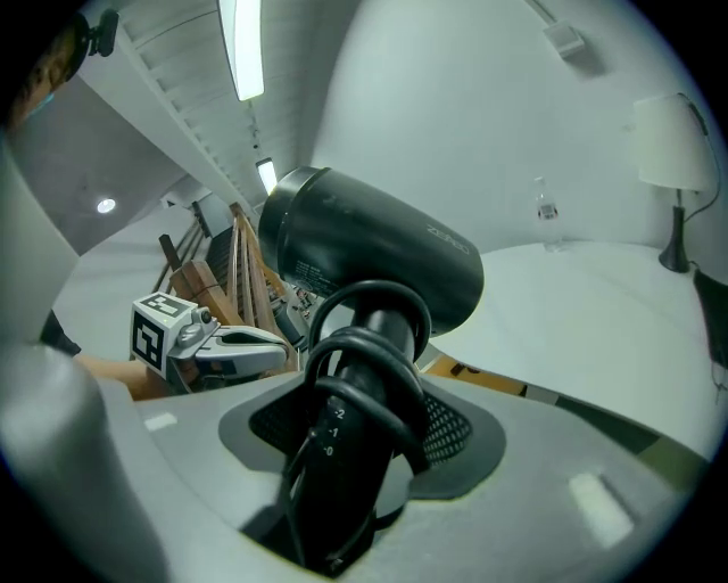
**depth of pixel column 356, row 440
(Unit: meters)**
0.06 meters

**Give me the range from the camera to the handle located at column 361, row 421. (Unit: meters)**
0.06 meters

**farther from camera: pixel column 390, row 159 or pixel column 473, row 378?**
pixel column 390, row 159

